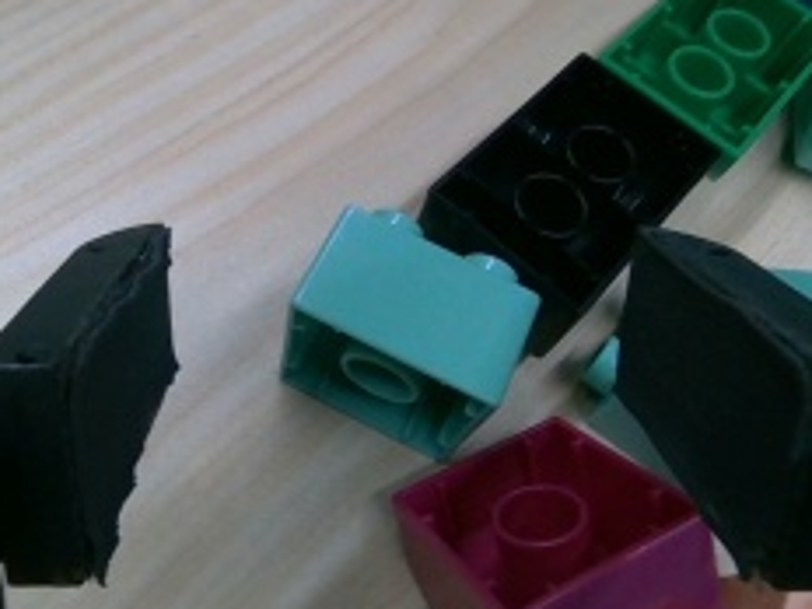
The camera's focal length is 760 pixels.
(1) To push the black brick at <572, 180> toward the green brick at <726, 47>, should I put my hand on the right or left side of the black brick at <572, 180>, as seen from the camera? Answer in JSON.
Solution: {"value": "left"}
(2) If the light teal brick at <411, 327> and the magenta brick at <561, 537> traded places in a tray, with the light teal brick at <411, 327> moving to where the magenta brick at <561, 537> is, which way in the image would the light teal brick at <411, 327> move, right or left? Answer in JSON.
Solution: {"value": "right"}
(3) The black brick at <572, 180> would end up on which side, left or right, if the picture were turned through 180°? Answer in JSON.
Solution: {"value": "left"}
(4) In a horizontally flipped copy of this image, which side of the magenta brick at <561, 537> would the light teal brick at <411, 327> be on, left or right? Answer in JSON.
Solution: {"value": "right"}
(5) Stretching a string straight from the camera to each, which of the green brick at <726, 47> or the light teal brick at <411, 327> needs less string? Answer in JSON.
Solution: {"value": "the light teal brick"}
